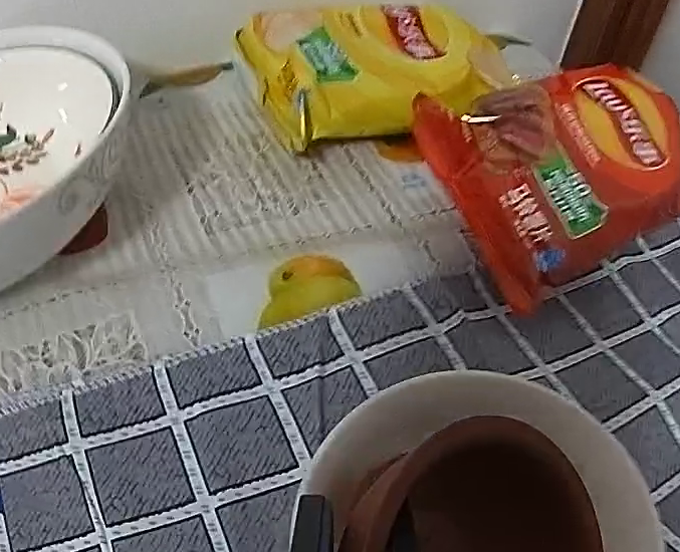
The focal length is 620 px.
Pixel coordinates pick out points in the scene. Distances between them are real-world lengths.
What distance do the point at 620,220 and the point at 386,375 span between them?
5.92 inches

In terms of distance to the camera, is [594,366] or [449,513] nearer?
[449,513]

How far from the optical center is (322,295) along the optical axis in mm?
286

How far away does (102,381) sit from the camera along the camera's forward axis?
9.70 inches

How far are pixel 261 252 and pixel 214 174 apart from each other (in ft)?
0.22

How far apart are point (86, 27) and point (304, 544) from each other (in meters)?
0.38

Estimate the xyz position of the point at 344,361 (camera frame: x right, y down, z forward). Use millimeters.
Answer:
(2, 37, 267)

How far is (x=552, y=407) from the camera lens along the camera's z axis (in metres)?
0.20

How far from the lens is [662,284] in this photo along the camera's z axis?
1.079ft

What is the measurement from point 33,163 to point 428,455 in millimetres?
300

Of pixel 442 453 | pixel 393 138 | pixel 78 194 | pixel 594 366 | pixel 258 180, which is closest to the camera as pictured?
pixel 442 453

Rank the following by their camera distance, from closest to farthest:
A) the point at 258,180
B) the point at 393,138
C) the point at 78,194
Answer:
the point at 78,194 < the point at 258,180 < the point at 393,138

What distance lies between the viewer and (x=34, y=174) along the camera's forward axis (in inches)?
12.39

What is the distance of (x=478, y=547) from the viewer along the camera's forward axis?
0.423 feet

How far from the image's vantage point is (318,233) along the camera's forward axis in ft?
1.06

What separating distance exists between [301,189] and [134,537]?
0.21m

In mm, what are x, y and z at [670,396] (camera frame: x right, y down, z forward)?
(163, 56, 270)

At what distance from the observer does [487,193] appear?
0.963 ft

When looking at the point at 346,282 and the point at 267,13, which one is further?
the point at 267,13

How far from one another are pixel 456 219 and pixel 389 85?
0.291 ft

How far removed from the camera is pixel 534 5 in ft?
1.69

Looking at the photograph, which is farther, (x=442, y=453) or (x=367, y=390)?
(x=367, y=390)

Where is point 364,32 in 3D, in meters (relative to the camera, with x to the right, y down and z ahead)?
(0.014, -0.153, 0.367)
